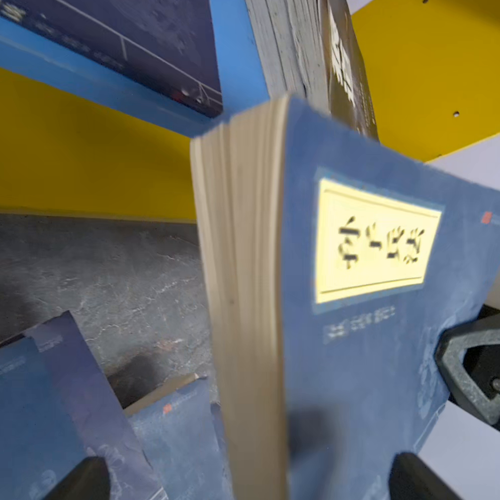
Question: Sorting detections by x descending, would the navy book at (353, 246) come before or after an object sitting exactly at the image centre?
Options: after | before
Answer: before

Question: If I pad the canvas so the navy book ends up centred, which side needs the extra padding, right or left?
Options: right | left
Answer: right

